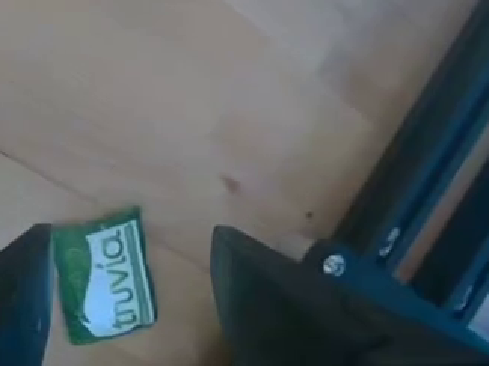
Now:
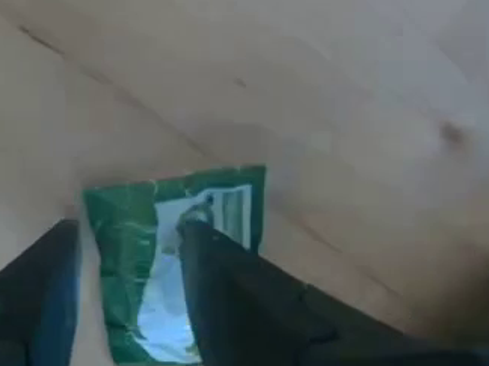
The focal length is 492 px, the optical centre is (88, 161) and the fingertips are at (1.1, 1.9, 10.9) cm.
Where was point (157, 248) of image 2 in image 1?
[92, 263]
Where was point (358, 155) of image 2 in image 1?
[185, 200]
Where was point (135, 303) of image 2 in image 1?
[81, 298]
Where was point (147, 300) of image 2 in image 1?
[87, 295]
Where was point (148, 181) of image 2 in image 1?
[80, 223]
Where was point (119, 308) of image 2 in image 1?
[71, 302]
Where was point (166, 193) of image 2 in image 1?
[91, 229]
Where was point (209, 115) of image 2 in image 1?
[101, 185]
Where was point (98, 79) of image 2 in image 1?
[40, 172]
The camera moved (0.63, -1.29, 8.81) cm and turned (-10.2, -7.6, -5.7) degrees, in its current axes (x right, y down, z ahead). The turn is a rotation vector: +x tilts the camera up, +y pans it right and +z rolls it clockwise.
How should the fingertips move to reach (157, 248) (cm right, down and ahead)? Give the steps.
Match in image 1: (92, 263)
Lens distortion: small
Corrected for the turn = (92, 263) rotated by (10.2, 7.6, 5.7) degrees = (151, 178)
Disparity in y = 178 - 248 = -70 px
Pixels from centre = 178 - 161 = 17 px
Depth = (focal length * move down - pixels from centre * move ahead) / disparity = (492 * (-1.29) - 17 * 8.81) / (-70) = (-634.68 - 149.77) / (-70) = -784.45 / (-70) = 11.2 cm
Right of the camera = (x - centre x) * depth / focal length = (157 - 88) * 11.2 / 492 = 1.6 cm
Down from the camera = (y - centre y) * depth / focal length = (248 - 161) * 11.2 / 492 = 2.0 cm
From the fingertips = (right, down, depth) - fingertips = (1.6, 2.0, 11.2) - (1.1, 1.9, 10.9) = (0.5, 0.1, 0.3) cm
Between the fingers? yes
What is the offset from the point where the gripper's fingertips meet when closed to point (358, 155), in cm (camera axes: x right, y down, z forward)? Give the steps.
Match in image 1: (185, 200)
Lens distortion: small
Corrected for the turn = (185, 200) rotated by (10.2, 7.6, 5.7) degrees = (255, 125)
Disparity in x = 255 - 358 = -103 px
Pixels from centre = 255 - 88 = 167 px
Depth = (focal length * move right - pixels from centre * move ahead) / disparity = (492 * 0.63 - 167 * 8.81) / (-103) = (309.96 - 1471.27) / (-103) = -1161.31 / (-103) = 11.3 cm
Right of the camera = (x - centre x) * depth / focal length = (358 - 88) * 11.3 / 492 = 6.2 cm
Down from the camera = (y - centre y) * depth / focal length = (155 - 161) * 11.3 / 492 = -0.1 cm
From the fingertips = (right, down, depth) - fingertips = (6.2, -0.1, 11.3) - (1.1, 1.9, 10.9) = (5.1, -2.0, 0.4) cm
Between the fingers? no
